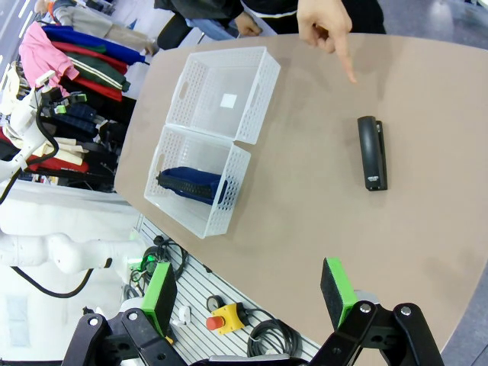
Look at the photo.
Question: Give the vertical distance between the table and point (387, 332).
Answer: 35.6 cm

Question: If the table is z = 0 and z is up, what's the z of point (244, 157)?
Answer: 2.0 cm

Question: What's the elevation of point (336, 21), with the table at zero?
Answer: 15.0 cm

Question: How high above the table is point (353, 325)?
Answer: 36.5 cm

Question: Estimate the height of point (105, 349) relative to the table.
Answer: 42.4 cm

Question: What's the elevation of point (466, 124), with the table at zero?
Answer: 0.0 cm

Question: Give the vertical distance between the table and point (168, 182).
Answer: 9.4 cm

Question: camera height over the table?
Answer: 46.1 cm

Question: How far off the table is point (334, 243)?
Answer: 0.0 cm

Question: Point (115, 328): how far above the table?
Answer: 41.9 cm

